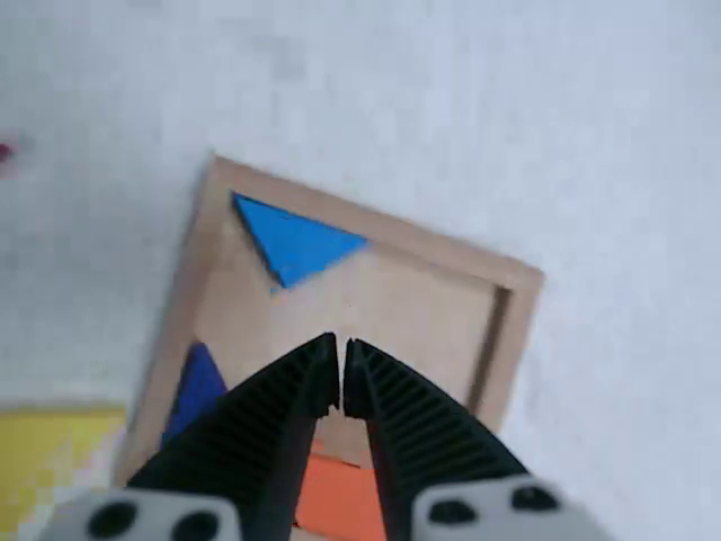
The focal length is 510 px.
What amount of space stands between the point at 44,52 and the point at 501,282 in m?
0.176

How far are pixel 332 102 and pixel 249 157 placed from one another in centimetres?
3.5

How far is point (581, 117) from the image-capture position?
18.7 centimetres

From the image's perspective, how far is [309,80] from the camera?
178 millimetres

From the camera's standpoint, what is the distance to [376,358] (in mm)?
117

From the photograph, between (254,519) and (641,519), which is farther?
(641,519)

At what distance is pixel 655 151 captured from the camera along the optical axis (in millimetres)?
190

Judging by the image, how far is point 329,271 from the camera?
0.594 ft

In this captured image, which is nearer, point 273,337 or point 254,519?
point 254,519

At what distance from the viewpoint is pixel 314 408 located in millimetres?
110

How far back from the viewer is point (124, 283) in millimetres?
176

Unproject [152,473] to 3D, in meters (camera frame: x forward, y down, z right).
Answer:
(0.082, 0.033, -0.035)

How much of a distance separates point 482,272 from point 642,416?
0.084 meters

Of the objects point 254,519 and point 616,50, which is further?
point 616,50

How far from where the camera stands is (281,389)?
4.14 inches

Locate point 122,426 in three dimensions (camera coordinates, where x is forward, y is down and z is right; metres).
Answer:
(0.171, 0.052, -0.084)

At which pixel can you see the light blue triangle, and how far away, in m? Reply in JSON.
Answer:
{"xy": [295, 244], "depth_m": 0.175}

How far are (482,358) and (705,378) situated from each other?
0.289 ft
